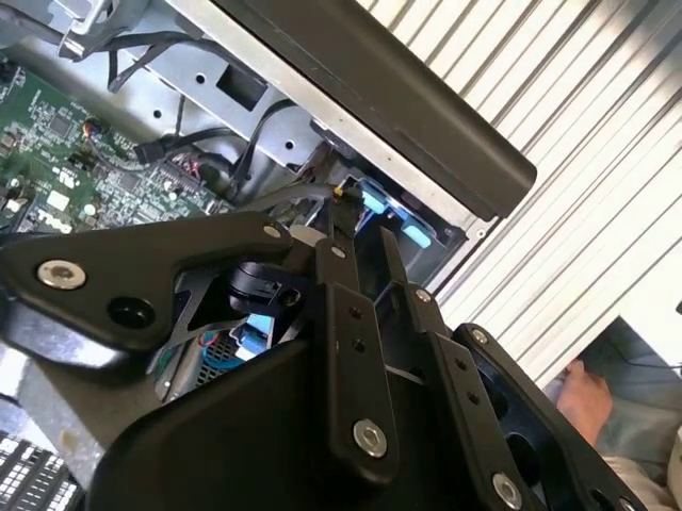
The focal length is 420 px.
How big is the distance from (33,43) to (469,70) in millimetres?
326

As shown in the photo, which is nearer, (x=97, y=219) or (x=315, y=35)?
(x=315, y=35)

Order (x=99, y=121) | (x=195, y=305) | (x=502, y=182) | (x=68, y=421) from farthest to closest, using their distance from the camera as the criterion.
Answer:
(x=99, y=121) → (x=502, y=182) → (x=195, y=305) → (x=68, y=421)

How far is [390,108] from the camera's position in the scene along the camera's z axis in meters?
0.18

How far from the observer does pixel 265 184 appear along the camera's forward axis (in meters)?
0.35

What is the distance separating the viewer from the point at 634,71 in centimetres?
35.4

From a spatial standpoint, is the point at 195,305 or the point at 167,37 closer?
the point at 195,305

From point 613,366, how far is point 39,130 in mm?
791

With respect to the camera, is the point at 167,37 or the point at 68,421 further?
the point at 167,37

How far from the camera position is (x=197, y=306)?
0.09m

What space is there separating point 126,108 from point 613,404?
0.78 metres

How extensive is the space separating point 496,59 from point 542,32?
4.2cm

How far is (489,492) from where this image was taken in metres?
0.06

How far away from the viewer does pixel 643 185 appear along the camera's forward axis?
0.39m

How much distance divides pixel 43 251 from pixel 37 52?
0.32 meters

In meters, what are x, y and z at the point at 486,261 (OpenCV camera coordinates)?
(0.141, 0.007, 0.406)

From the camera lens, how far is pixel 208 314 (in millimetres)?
100

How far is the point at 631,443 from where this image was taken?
65.2 centimetres

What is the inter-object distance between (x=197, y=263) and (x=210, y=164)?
25.6cm

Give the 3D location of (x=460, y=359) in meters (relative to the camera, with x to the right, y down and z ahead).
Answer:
(0.027, 0.023, 0.094)

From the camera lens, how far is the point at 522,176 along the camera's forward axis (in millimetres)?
202

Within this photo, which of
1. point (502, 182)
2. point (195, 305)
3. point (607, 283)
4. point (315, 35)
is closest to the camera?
point (195, 305)

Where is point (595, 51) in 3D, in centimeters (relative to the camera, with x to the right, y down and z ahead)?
(21.1, -16.8, 34.5)
